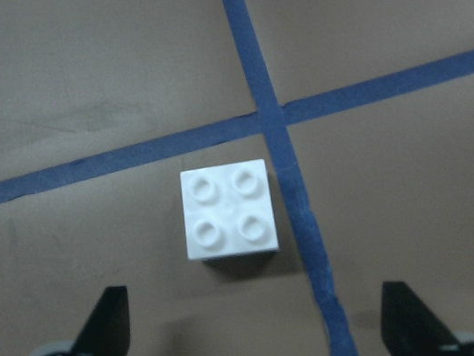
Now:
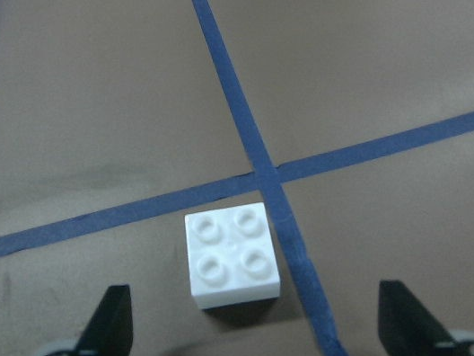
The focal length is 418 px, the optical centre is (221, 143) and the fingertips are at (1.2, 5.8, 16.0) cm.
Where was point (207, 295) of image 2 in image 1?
[204, 258]
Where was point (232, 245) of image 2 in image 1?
[229, 208]
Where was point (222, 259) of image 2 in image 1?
[218, 222]
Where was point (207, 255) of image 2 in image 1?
[203, 219]
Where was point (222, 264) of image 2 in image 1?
[218, 227]
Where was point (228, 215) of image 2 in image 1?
[225, 173]
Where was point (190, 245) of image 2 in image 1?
[186, 205]
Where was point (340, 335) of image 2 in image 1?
[338, 292]
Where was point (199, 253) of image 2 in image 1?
[195, 215]
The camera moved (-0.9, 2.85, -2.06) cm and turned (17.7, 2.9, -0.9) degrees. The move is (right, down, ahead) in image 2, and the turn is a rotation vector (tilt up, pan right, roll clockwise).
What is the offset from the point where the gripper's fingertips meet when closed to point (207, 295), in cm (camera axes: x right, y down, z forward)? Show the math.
Same point in image 1: (204, 258)
Lens distortion: small
Without the rotation = (204, 258) rotated by (-17.7, -2.9, 0.9) degrees = (175, 416)
Disparity in y = 416 − 295 = 121 px
Pixels from centre = 416 − 143 = 273 px
Depth = (focal length × move down − pixels from centre × move ahead) ÷ disparity = (418 × 2.85 − 273 × (-2.06)) ÷ 121 = (1191.3 − (-562.38)) ÷ 121 = 1753.68 ÷ 121 = 14.5 cm
Right of the camera = (x − centre x) × depth ÷ focal length = (207 − 221) × 14.5 ÷ 418 = -0.5 cm
Down from the camera = (y − centre y) × depth ÷ focal length = (295 − 143) × 14.5 ÷ 418 = 5.3 cm
From the fingertips = (right, down, depth) − fingertips = (-0.5, 5.3, 14.5) − (1.2, 5.8, 16.0) = (-1.7, -0.5, -1.5) cm
Between the fingers? yes
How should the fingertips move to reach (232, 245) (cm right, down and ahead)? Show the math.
Same point in image 1: (229, 208)
Lens distortion: small
Without the rotation = (229, 208) rotated by (-17.7, -2.9, 0.9) degrees = (205, 352)
Disparity in y = 352 − 245 = 107 px
Pixels from centre = 352 − 143 = 209 px
Depth = (focal length × move down − pixels from centre × move ahead) ÷ disparity = (418 × 2.85 − 209 × (-2.06)) ÷ 107 = (1191.3 − (-430.54)) ÷ 107 = 1621.84 ÷ 107 = 15.2 cm
Right of the camera = (x − centre x) × depth ÷ focal length = (232 − 221) × 15.2 ÷ 418 = 0.4 cm
Down from the camera = (y − centre y) × depth ÷ focal length = (245 − 143) × 15.2 ÷ 418 = 3.7 cm
From the fingertips = (right, down, depth) − fingertips = (0.4, 3.7, 15.2) − (1.2, 5.8, 16.0) = (-0.8, -2.1, -0.8) cm
Between the fingers? no
